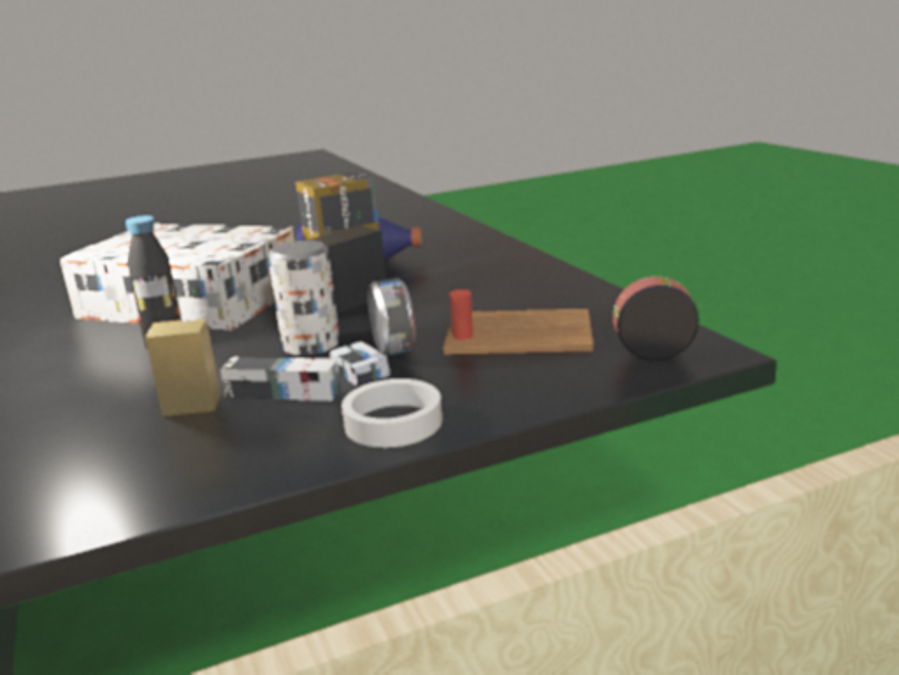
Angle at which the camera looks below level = 22 degrees
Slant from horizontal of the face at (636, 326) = 90 degrees
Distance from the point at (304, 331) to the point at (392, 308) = 11.5 cm
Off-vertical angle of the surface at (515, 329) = 90 degrees
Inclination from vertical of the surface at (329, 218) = 0 degrees
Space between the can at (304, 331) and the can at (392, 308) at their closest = 3.9 cm
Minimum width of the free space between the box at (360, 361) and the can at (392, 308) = 1.1 cm
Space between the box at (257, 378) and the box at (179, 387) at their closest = 0.7 cm
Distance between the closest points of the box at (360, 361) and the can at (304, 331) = 4.4 cm
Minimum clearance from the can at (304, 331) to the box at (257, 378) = 7.6 cm
